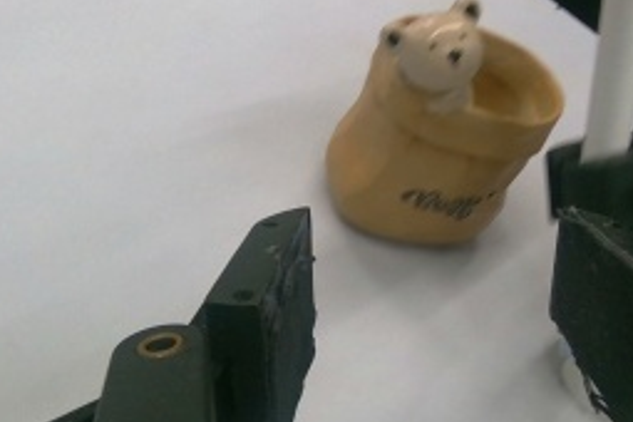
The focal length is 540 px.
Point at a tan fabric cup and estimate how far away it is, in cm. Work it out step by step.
Pixel: (425, 165)
Opposite edges: (360, 97), (516, 175)
Size in pixels = sqrt((516 - 360)^2 + (175 - 97)^2) = 174 px
Real size ≈ 7.1 cm
Distance from the camera = focal length * real size / size in pixels = 540 * 7.1 / 174 = 22.0 cm
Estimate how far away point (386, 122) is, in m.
0.21
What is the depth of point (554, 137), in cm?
35.4
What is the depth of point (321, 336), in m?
0.21
